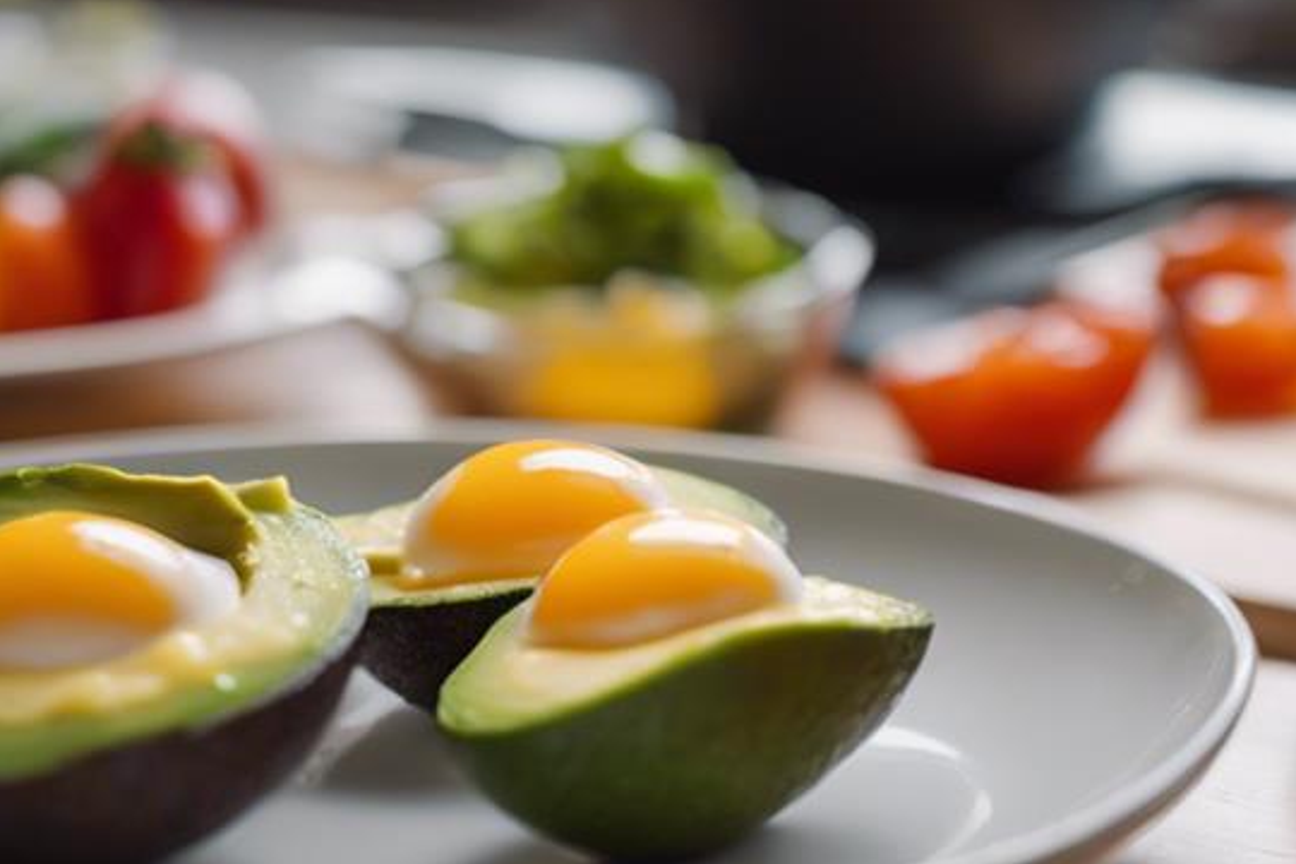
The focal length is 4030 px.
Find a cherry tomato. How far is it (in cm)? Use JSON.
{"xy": [1016, 387], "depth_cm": 84.1}
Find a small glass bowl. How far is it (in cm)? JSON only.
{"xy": [646, 332], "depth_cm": 85.6}
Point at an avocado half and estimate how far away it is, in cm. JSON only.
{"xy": [85, 754], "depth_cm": 56.6}
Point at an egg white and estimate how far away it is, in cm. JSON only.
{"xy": [78, 637], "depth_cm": 58.2}
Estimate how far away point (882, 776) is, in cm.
63.7
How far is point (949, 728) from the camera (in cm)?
65.2
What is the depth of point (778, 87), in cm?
101.0
